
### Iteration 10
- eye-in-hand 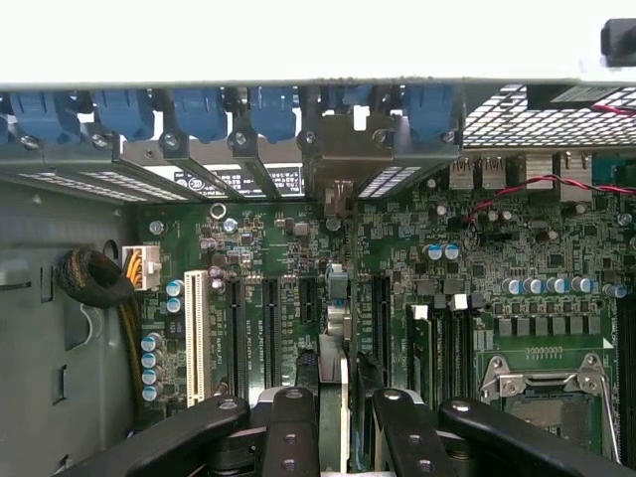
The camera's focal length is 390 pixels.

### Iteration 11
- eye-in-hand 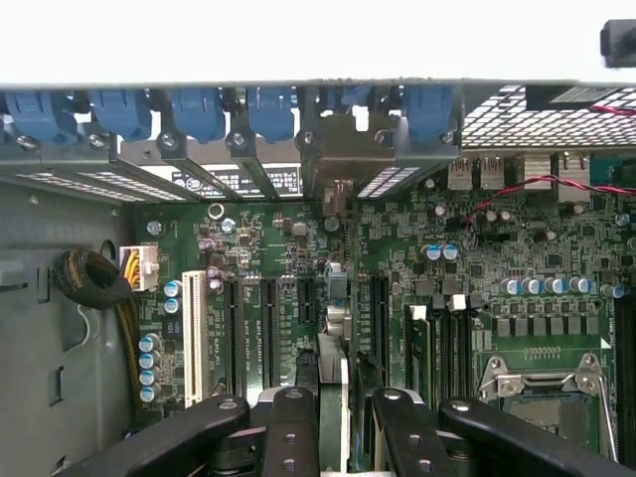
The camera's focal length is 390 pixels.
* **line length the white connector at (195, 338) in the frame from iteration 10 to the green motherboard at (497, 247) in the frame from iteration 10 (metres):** 0.176
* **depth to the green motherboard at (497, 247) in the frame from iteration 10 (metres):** 0.224
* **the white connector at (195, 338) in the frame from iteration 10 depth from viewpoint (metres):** 0.208
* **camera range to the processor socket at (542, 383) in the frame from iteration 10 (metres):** 0.222
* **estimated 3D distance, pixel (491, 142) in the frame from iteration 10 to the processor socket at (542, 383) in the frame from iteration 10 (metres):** 0.141
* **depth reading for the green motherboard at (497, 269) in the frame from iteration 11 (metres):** 0.224
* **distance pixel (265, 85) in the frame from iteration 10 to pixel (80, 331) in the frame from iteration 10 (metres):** 0.157
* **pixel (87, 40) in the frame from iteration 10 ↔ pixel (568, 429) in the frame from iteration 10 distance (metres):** 0.280
